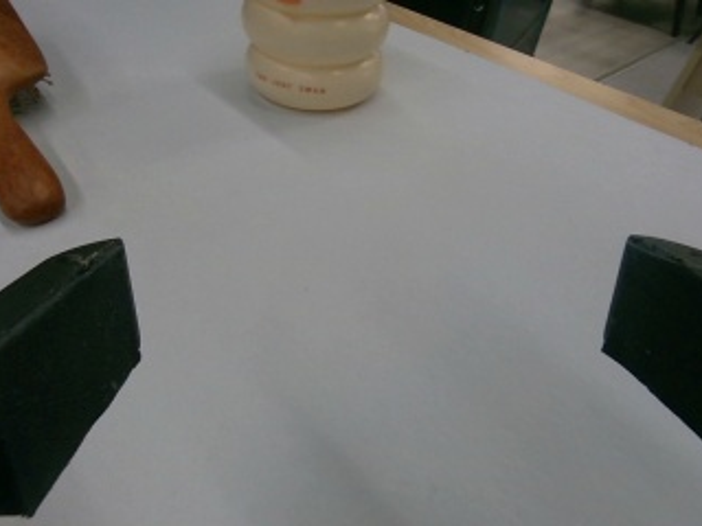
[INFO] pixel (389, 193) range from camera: 11.1 inches.
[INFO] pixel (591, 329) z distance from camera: 8.7 inches.
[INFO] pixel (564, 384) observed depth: 7.8 inches.
